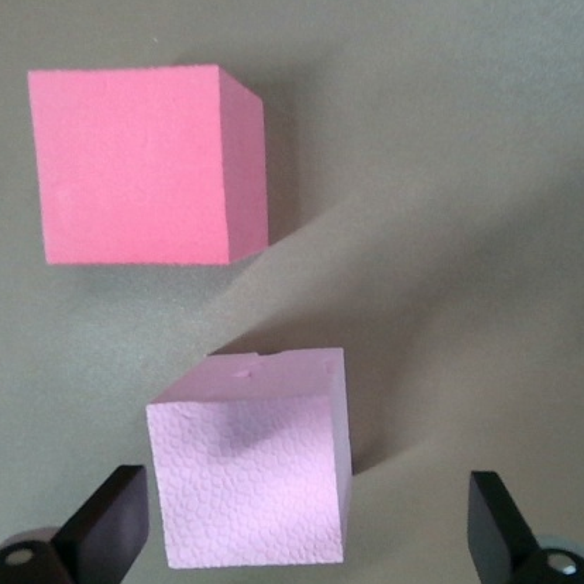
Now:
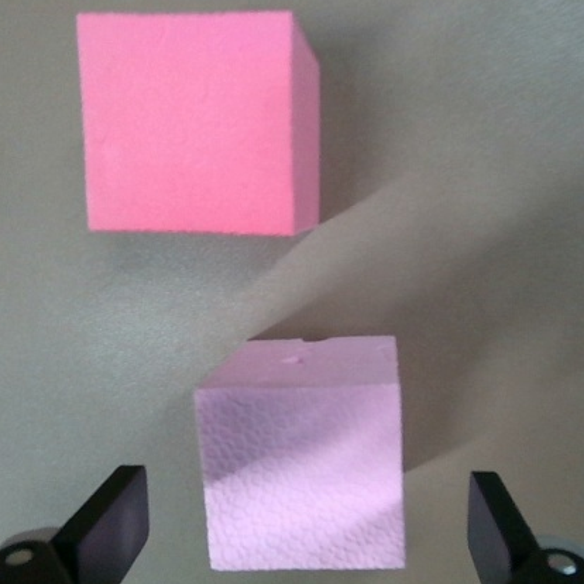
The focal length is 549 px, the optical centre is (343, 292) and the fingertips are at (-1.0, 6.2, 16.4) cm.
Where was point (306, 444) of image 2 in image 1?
[248, 451]
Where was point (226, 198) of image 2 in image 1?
[168, 233]
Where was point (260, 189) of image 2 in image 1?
[197, 224]
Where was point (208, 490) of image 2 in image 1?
[162, 495]
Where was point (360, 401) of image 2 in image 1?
[295, 412]
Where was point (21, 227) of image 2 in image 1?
out of view
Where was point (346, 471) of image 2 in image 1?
[285, 476]
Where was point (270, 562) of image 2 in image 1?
[221, 559]
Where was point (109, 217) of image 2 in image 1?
[64, 252]
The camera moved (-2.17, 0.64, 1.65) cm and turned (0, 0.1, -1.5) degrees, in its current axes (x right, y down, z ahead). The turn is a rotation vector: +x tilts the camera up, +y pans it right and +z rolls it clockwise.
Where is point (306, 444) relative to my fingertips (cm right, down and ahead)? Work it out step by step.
In image 1: (248, 451)
Lens distortion: small
Corrected for the turn = (248, 451) rotated by (0, -0.1, 1.5) degrees = (243, 448)
Parallax in x = 243 - 306 = -63 px
Pixels from centre = 243 - 343 = -100 px
Depth = (focal length * move right - pixels from centre * move ahead) / parallax = (549 * (-2.17) - (-100) * 1.65) / (-63) = (-1191.33 - (-165)) / (-63) = -1026.33 / (-63) = 16.3 cm
Right of the camera = (x - centre x) * depth / focal length = (306 - 343) * 16.3 / 549 = -1.1 cm
Down from the camera = (y - centre y) * depth / focal length = (444 - 292) * 16.3 / 549 = 4.5 cm
Offset = (right, down, depth) - fingertips = (-1.1, 4.5, 16.3) - (-1.0, 6.2, 16.4) = (-0.1, -1.7, -0.1) cm
Would closing now pinch that exact spot? maybe
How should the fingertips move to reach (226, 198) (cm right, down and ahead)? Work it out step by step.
In image 1: (168, 233)
Lens distortion: small
Corrected for the turn = (168, 233) rotated by (0, -0.1, 1.5) degrees = (169, 228)
Parallax in x = 169 - 226 = -57 px
Pixels from centre = 169 - 343 = -174 px
Depth = (focal length * move right - pixels from centre * move ahead) / parallax = (549 * (-2.17) - (-174) * 1.65) / (-57) = (-1191.33 - (-287.1)) / (-57) = -904.23 / (-57) = 15.9 cm
Right of the camera = (x - centre x) * depth / focal length = (226 - 343) * 15.9 / 549 = -3.4 cm
Down from the camera = (y - centre y) * depth / focal length = (198 - 292) * 15.9 / 549 = -2.7 cm
Offset = (right, down, depth) - fingertips = (-3.4, -2.7, 15.9) - (-1.0, 6.2, 16.4) = (-2.4, -8.9, -0.5) cm
Would closing now pinch that exact spot? no
